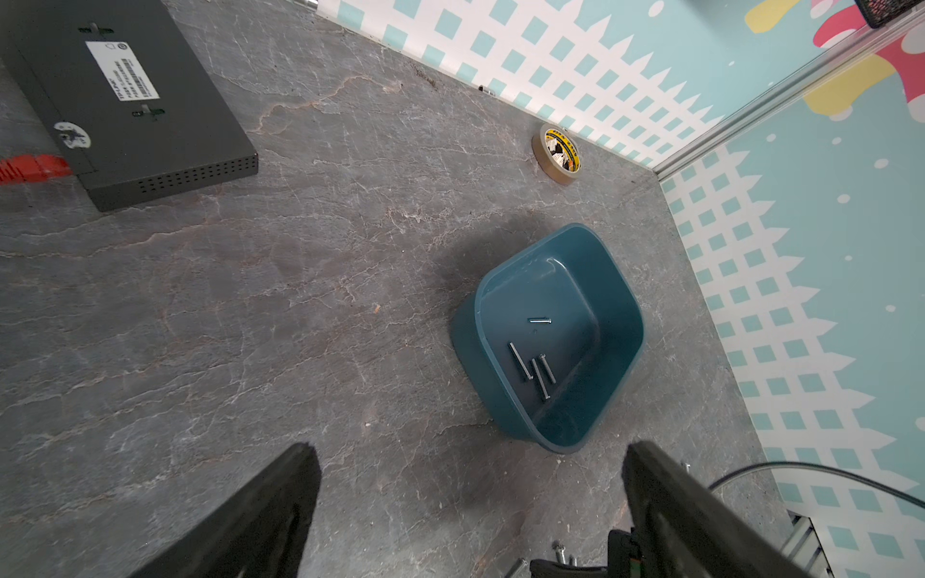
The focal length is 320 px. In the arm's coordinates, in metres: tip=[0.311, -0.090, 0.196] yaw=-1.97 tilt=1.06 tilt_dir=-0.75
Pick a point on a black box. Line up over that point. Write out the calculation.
Black box: pixel (104, 67)
Where the gripper would land: (336, 463)
Gap right in the image ≈ -0.196 m
Gap up in the image ≈ 0.218 m
Image right, in the arm's axes = (cos(yaw), sin(yaw)) = (cos(-1.97), sin(-1.97)) = (-0.389, -0.921)
Image up, in the arm's axes = (-sin(yaw), cos(yaw)) = (0.921, -0.389)
Move = gap right × image right + gap up × image up = -0.196 × (-0.389, -0.921) + 0.218 × (0.921, -0.389) = (0.277, 0.096) m
Target = tip + move = (0.311, -0.090) + (0.277, 0.096) = (0.588, 0.006) m
Length of the move = √(0.277² + 0.096²) = 0.293 m
Lined up before moving (within 0.02 m)? 0.293 ≥ 0.02, so no
